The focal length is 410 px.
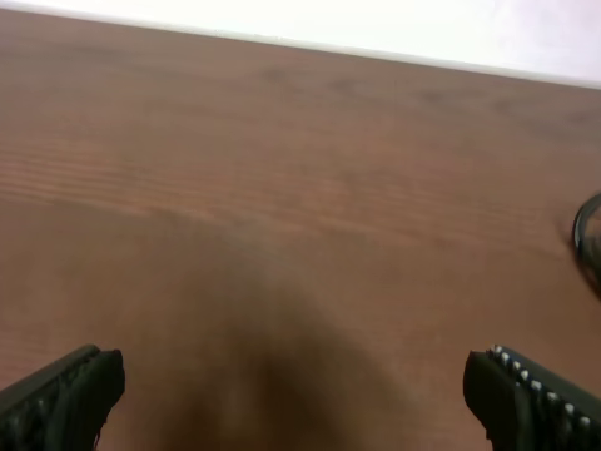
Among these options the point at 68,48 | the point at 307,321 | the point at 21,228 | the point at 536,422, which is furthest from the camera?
the point at 68,48

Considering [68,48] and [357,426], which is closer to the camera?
[357,426]

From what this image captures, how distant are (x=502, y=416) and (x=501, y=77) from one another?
0.592 metres

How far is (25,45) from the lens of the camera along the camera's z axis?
1.549 feet

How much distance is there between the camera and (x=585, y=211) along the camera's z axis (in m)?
0.378

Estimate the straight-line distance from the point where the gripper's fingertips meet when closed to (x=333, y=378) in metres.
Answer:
0.158

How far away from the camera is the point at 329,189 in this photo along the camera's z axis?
358mm

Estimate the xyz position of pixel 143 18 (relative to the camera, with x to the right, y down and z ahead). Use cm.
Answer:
(-21.1, -27.8, 54.1)

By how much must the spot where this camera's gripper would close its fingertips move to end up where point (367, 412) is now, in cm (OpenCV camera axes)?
(4.0, 7.2, 13.4)

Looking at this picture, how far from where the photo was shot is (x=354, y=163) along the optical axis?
1.280 ft

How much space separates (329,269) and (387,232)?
6.5 cm

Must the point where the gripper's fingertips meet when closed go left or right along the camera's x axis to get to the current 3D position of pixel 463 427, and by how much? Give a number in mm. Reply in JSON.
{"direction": "right", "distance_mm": 95}

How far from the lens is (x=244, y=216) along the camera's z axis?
323 mm

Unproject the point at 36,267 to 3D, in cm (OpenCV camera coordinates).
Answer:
(-17.6, 2.8, 26.8)

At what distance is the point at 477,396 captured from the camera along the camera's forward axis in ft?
0.332

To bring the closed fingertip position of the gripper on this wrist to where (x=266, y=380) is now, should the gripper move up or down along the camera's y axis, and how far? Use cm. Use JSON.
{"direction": "down", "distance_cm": 5.6}

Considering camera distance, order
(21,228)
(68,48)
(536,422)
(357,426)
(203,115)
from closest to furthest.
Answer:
(536,422)
(357,426)
(21,228)
(203,115)
(68,48)

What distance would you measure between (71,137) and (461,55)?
1.648ft

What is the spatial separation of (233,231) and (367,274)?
0.106 m

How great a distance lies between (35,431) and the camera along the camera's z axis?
7.3 centimetres

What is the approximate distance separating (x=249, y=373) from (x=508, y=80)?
541 mm

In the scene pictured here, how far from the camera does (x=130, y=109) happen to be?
0.407 m

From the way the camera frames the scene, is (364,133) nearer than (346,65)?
Yes

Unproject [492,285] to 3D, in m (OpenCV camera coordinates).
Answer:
(0.145, 0.045, 0.306)

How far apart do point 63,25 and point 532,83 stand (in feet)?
2.099

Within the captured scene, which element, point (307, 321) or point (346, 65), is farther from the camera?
point (346, 65)

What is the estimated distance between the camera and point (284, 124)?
420 mm
